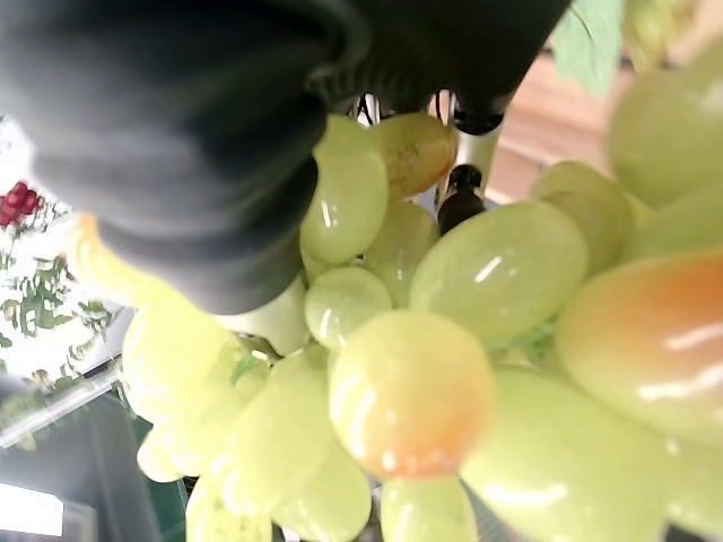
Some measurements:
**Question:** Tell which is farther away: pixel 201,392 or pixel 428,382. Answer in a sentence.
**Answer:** Depth comparison of pixel 201,392 and pixel 428,382: the farther is pixel 201,392.

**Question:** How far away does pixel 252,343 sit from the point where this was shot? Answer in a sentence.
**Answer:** The camera is separated from pixel 252,343 by 8.9 cm.

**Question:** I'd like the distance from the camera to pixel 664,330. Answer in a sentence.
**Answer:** The distance from the camera to pixel 664,330 is 5.5 cm.

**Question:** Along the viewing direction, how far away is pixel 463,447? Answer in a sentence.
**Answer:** Relative to the camera, pixel 463,447 sits at a depth of 6.4 cm.

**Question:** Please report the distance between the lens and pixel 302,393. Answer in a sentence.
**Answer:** Pixel 302,393 appears at a camera distance of 8.9 cm.

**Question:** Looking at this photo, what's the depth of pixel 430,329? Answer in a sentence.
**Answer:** By my estimate, pixel 430,329 is 7.0 cm from the camera.

